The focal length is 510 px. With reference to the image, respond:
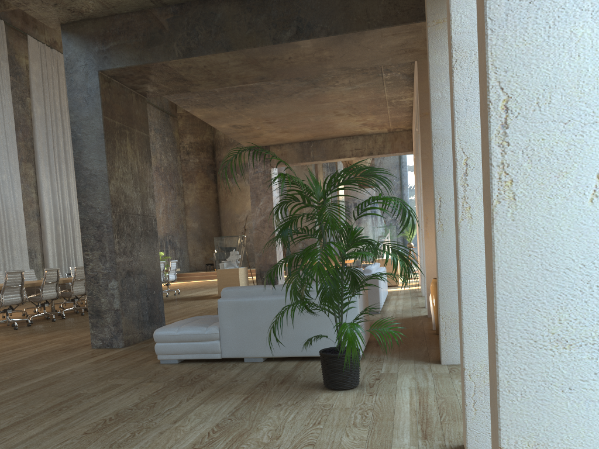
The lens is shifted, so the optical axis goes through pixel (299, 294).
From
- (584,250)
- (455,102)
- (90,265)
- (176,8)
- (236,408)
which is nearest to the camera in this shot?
(584,250)

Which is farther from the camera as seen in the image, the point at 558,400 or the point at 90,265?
the point at 90,265

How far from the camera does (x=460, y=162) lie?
2327 millimetres

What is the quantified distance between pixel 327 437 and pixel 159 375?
2282mm

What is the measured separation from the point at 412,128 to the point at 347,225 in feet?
31.7

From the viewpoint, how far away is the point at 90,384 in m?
4.42

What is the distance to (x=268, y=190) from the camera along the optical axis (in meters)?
13.5

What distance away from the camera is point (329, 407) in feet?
10.9

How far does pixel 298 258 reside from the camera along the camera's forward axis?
11.3ft

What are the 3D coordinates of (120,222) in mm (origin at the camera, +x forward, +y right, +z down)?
(6289, -2186, -875)

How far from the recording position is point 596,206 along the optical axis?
1.36 m

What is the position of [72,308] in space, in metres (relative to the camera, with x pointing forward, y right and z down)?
(10.81, -4.78, 0.32)

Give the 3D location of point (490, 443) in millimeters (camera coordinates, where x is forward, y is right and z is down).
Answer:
(2413, 896, 702)

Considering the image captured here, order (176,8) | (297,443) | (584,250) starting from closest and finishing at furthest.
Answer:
(584,250) < (297,443) < (176,8)

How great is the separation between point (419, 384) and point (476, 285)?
1.56 metres

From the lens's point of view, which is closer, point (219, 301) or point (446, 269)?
point (446, 269)

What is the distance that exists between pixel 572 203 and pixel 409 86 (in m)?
8.67

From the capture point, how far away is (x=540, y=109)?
1363 mm

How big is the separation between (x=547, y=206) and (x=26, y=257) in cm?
1768

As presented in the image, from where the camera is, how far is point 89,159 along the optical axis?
20.0 ft

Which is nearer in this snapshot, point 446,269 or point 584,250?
point 584,250

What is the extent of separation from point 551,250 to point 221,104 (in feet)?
30.0

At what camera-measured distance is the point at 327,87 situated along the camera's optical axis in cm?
899
